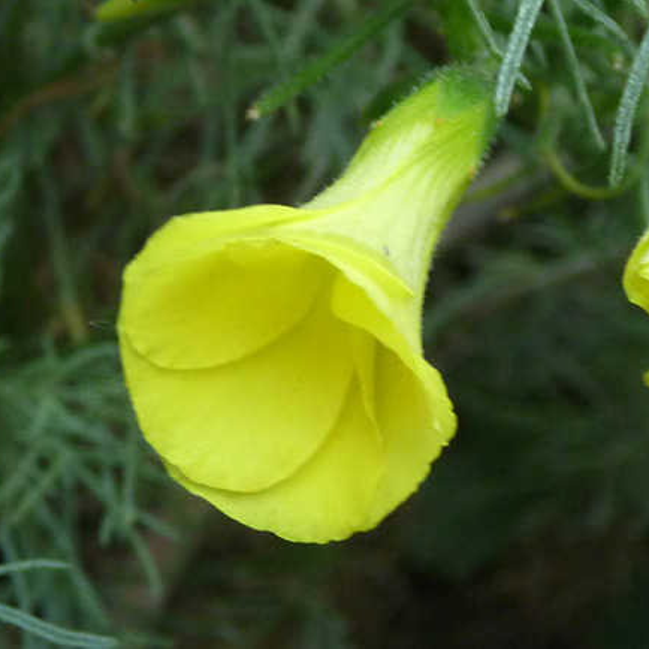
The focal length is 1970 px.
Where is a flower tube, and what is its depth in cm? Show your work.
Pixel: (307, 331)
Endpoints: (213, 501), (450, 71)
Span in pixels = √((450 − 213)² + (501 − 71)²) = 491 px
Real span ≈ 3.7 cm
Distance from the camera = focal length × real span ÷ span in pixels = 1970 × 3.7 ÷ 491 = 14.8 cm
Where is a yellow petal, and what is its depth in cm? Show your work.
Pixel: (245, 405)
Endpoints: (147, 435), (350, 376)
Span in pixels = √((350 − 147)² + (435 − 376)²) = 211 px
Real span ≈ 1.6 cm
Distance from the camera = focal length × real span ÷ span in pixels = 1970 × 1.6 ÷ 211 = 14.9 cm
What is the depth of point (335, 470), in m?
0.148
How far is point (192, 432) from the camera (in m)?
0.145
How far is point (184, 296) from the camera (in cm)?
14.4
